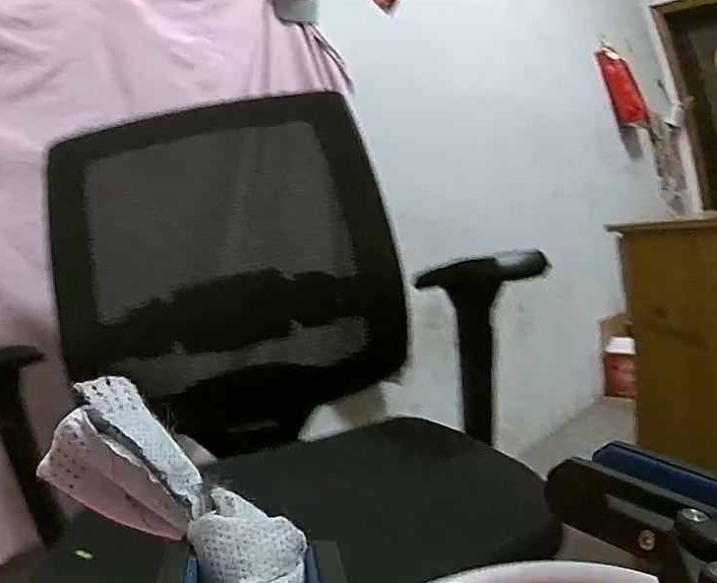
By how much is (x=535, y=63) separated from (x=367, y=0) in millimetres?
876

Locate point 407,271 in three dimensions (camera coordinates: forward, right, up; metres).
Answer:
(1.541, 0.126, 0.053)

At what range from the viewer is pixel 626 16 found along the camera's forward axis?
120.68 inches

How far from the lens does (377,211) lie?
81.5 centimetres

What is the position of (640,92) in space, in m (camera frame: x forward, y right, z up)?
(2.708, 1.443, 1.044)

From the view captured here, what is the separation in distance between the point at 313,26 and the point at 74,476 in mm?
1451

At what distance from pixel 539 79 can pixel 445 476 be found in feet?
6.50

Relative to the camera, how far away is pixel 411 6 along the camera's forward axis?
170.0 cm

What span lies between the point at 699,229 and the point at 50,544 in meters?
0.95

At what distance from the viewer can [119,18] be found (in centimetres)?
107.2

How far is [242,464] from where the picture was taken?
0.70m

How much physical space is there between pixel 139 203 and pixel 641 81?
124.14 inches

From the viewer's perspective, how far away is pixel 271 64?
1305 millimetres

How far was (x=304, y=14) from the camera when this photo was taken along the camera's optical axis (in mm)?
1365

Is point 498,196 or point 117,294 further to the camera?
point 498,196

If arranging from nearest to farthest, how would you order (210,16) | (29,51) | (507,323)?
(29,51) < (210,16) < (507,323)

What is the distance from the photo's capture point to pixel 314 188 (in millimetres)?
825

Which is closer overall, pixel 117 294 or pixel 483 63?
pixel 117 294

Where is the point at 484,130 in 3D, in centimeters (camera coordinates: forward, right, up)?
(184.7, 40.7, 51.4)

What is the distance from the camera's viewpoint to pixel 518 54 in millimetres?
2081

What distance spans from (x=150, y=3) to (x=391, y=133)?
690mm

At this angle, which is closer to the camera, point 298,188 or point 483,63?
point 298,188

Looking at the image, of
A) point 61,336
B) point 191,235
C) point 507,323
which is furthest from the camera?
point 507,323
